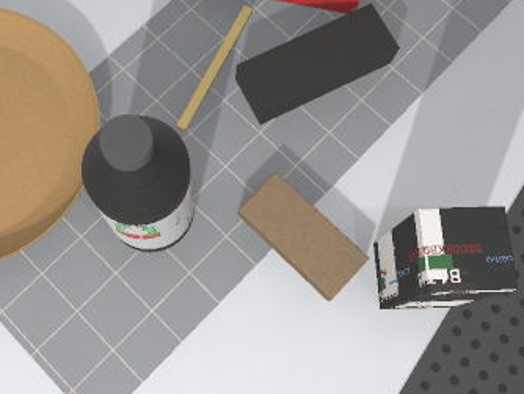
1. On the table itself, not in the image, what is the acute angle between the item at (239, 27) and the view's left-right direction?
64°
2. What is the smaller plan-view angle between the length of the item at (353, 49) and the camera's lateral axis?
28°
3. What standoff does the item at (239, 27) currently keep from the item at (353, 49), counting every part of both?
0.016 metres
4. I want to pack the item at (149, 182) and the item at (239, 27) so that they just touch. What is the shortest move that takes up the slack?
0.036 metres
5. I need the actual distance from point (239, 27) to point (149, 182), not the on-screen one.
0.235 metres
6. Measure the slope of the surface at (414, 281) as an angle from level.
90°
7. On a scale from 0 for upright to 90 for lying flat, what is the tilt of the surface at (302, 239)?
90°
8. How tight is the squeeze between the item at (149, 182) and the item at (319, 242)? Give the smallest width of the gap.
0.035 metres
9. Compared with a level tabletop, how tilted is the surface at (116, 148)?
0°
